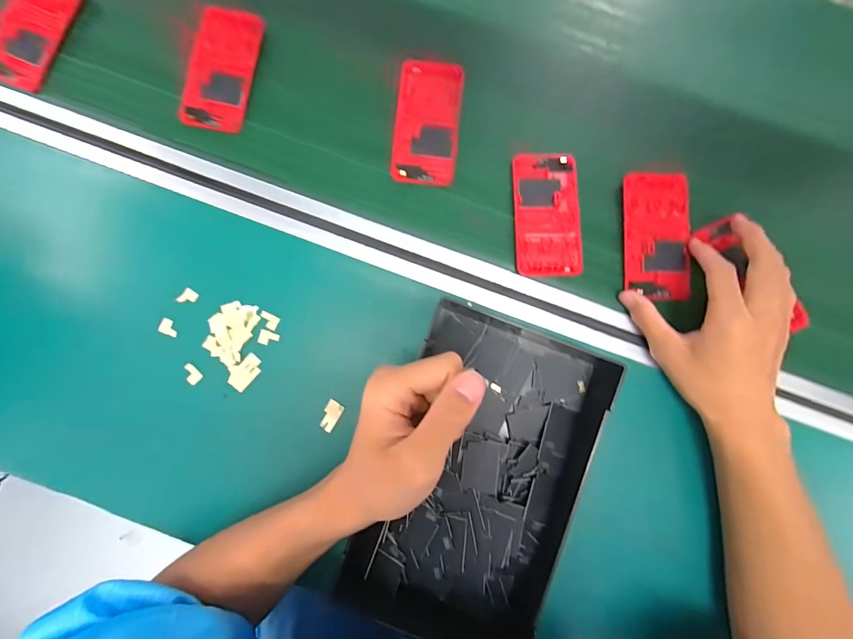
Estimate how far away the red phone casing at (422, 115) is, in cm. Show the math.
Edge pixels: (433, 61), (420, 185)
Actual size ≈ 12.3 cm
Apparent size = √((433 - 420)² + (185 - 61)²) = 125 px
Focal length ≈ 370 px
Depth = focal length · actual size / apparent size = 370 · 12.3 / 125 = 36.4 cm
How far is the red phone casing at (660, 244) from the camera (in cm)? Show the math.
Edge pixels: (655, 172), (657, 301)
Actual size ≈ 12.5 cm
Apparent size = √((657 - 655)² + (301 - 172)²) = 129 px
Depth = focal length · actual size / apparent size = 370 · 12.5 / 129 = 35.9 cm
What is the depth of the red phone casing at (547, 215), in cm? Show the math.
Edge pixels: (543, 153), (548, 277)
Actual size ≈ 11.9 cm
Apparent size = √((548 - 543)² + (277 - 153)²) = 124 px
Depth = focal length · actual size / apparent size = 370 · 11.9 / 124 = 35.5 cm
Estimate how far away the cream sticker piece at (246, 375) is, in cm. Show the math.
Edge pixels: (257, 356), (231, 386)
Actual size ≈ 3.7 cm
Apparent size = √((257 - 231)² + (386 - 356)²) = 40 px
Depth = focal length · actual size / apparent size = 370 · 3.7 / 40 = 34.2 cm
